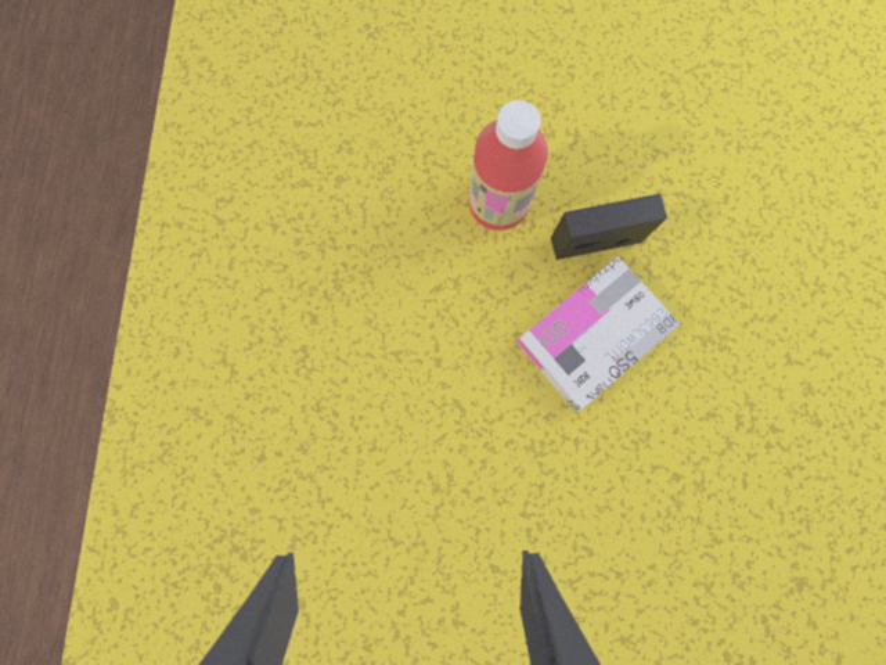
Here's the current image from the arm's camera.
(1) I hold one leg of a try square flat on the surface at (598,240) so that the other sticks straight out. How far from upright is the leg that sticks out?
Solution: 89 degrees
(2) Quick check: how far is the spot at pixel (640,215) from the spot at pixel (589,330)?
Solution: 4.2 inches
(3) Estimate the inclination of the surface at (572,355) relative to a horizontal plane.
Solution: 0 degrees
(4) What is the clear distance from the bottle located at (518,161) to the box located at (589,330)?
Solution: 3.3 inches
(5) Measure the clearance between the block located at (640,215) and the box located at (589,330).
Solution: 0.5 inches
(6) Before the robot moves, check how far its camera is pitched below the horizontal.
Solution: 79 degrees
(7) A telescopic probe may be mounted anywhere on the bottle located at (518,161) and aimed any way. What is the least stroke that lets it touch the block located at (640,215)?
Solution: 1.2 inches
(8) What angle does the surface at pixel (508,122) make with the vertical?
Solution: 89 degrees
